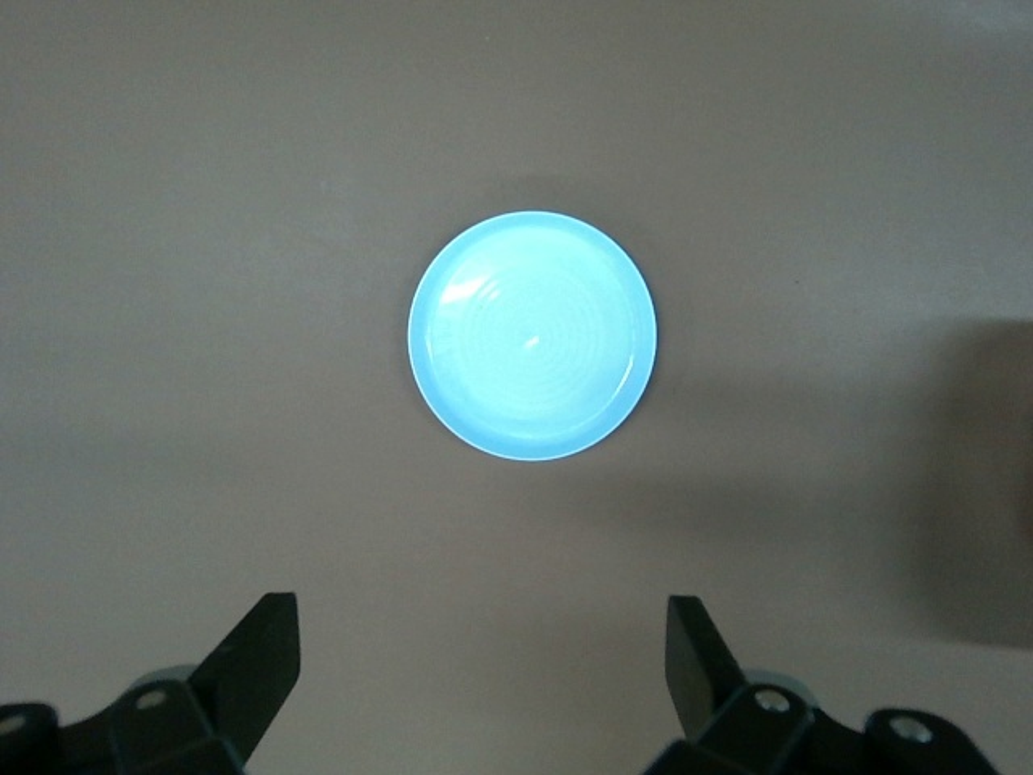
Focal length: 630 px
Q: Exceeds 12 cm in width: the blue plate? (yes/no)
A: yes
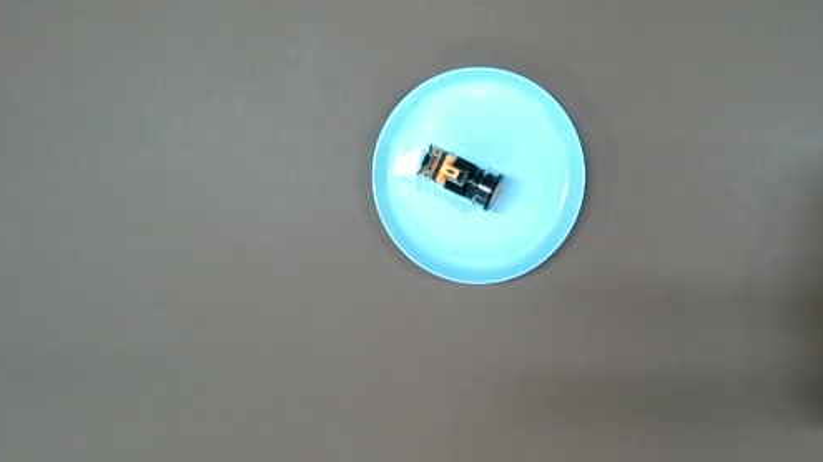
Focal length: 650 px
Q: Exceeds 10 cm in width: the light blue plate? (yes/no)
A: yes
